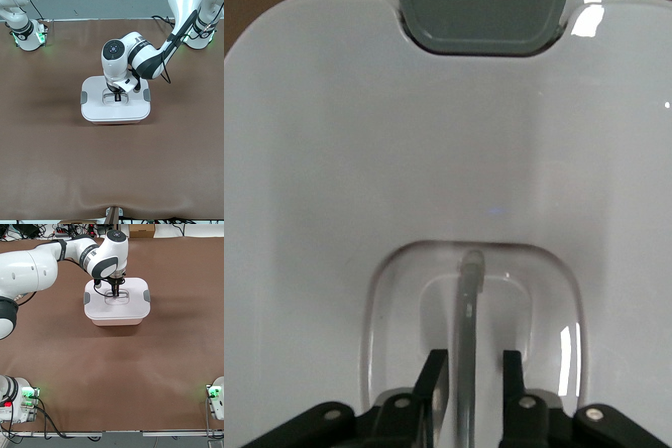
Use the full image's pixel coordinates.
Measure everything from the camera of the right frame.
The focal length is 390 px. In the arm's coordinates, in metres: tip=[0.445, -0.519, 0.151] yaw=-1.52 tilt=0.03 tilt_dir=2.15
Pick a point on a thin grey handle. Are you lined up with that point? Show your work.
Thin grey handle: at (468, 337)
Spot straight below the gripper: (473, 387)
Error right in the image ≈ -0.001 m
Error up in the image ≈ 0.023 m
Image right, in the arm's axes = (cos(yaw), sin(yaw)) = (cos(-1.52), sin(-1.52)) = (0.051, -0.999)
Image up, in the arm's axes = (-sin(yaw), cos(yaw)) = (0.999, 0.051)
Move = error right × image right + error up × image up = -0.001 × (0.051, -0.999) + 0.023 × (0.999, 0.051) = (0.023, 0.002) m
New position = tip + move = (0.445, -0.519) + (0.023, 0.002) = (0.468, -0.517) m
Length of the move = √(0.023² + 0.002²) = 0.023 m
Lined up (within 0.02 m)? 0.023 ≥ 0.02, so no
